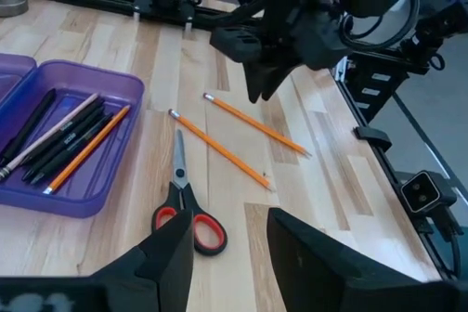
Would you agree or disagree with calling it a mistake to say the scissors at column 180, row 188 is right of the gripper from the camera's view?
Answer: agree
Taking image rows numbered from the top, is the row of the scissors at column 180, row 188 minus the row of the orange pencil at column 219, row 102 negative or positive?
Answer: positive
